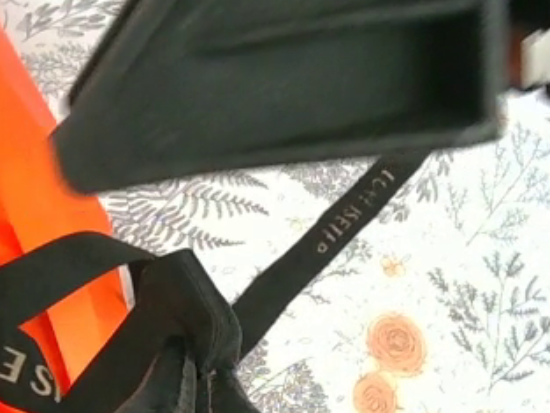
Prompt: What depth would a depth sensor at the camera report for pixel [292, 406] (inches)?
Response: ~14 inches

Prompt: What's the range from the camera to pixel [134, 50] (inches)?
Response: ~5 inches

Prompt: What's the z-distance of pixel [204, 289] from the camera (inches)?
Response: ~5 inches

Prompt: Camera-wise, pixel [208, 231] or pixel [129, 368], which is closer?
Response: pixel [129, 368]

